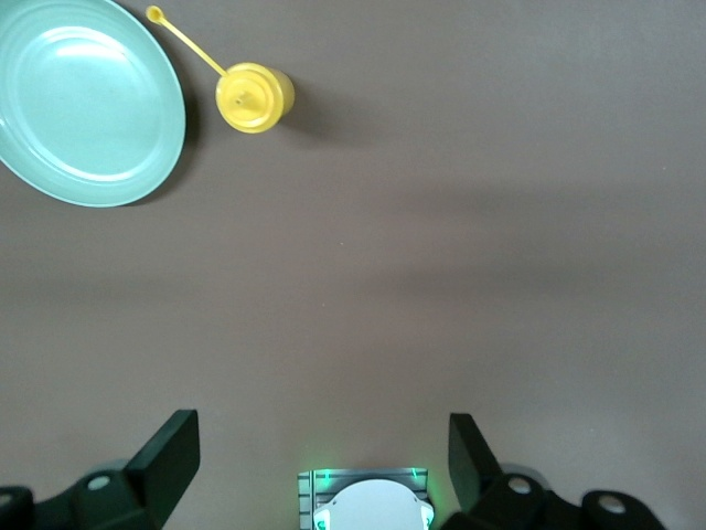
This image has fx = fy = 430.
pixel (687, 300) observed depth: 555 millimeters.
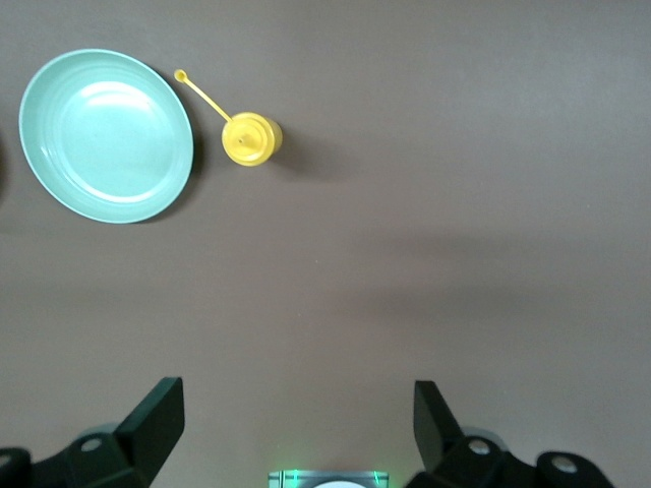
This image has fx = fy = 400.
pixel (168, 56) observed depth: 463 millimeters.
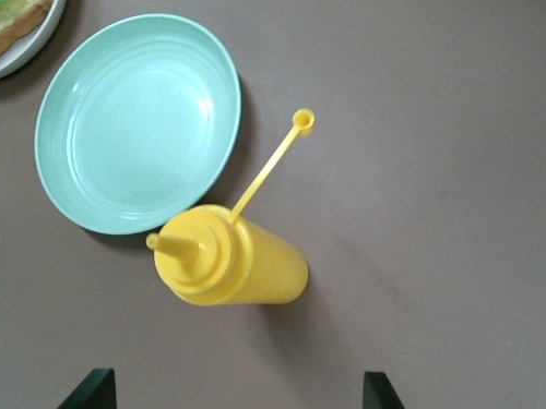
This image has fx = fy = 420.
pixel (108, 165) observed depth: 382 millimeters.
